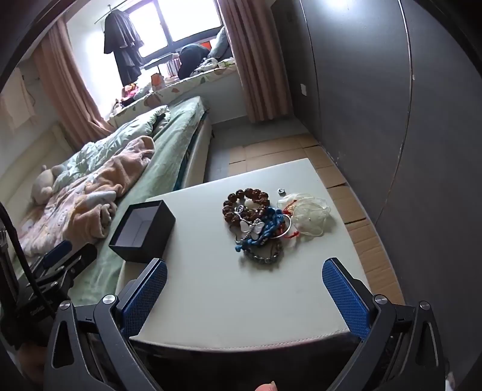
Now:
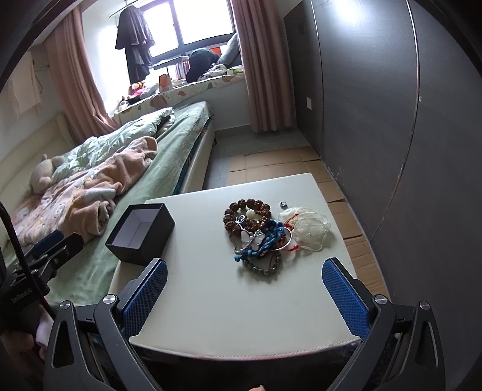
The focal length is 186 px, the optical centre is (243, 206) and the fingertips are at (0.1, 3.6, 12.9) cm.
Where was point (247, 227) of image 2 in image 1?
[246, 217]
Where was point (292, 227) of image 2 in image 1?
[291, 213]
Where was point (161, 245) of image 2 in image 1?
[163, 241]
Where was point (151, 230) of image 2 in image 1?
[151, 227]
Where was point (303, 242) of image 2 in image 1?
[303, 228]
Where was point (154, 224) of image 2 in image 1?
[154, 221]
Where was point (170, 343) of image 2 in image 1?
[177, 338]
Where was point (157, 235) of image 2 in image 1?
[158, 232]
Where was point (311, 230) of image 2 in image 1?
[311, 215]
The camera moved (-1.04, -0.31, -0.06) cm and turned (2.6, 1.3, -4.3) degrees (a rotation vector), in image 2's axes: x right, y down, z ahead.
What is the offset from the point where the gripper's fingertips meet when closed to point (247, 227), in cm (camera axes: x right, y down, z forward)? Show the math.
In image 1: (246, 217)
Lens distortion: small
Without the rotation = (246, 217) rotated by (-2.6, -1.3, 4.3) degrees = (241, 226)
Parallax in x = 241 - 247 = -6 px, too small to triangulate
Estimated depth ~ 31.1 cm
Right of the camera = (x - centre x) * depth / focal length = (247 - 243) * 31.1 / 186 = 0.7 cm
Down from the camera = (y - centre y) * depth / focal length = (227 - 206) * 31.1 / 186 = 3.5 cm
Offset = (right, down, depth) - fingertips = (0.7, 3.5, 31.1) - (0.1, 3.6, 12.9) = (0.6, -0.1, 18.2) cm
Between the fingers? no
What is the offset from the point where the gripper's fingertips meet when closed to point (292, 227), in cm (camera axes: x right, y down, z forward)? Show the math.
In image 1: (291, 213)
Lens distortion: small
Without the rotation = (291, 213) rotated by (-2.6, -1.3, 4.3) degrees = (286, 225)
Parallax in x = 286 - 292 = -6 px, too small to triangulate
Estimated depth ~ 30.6 cm
Right of the camera ~ 8.3 cm
Down from the camera ~ 3.5 cm
Offset = (right, down, depth) - fingertips = (8.3, 3.5, 30.6) - (0.1, 3.6, 12.9) = (8.2, -0.1, 17.7) cm
Between the fingers? no
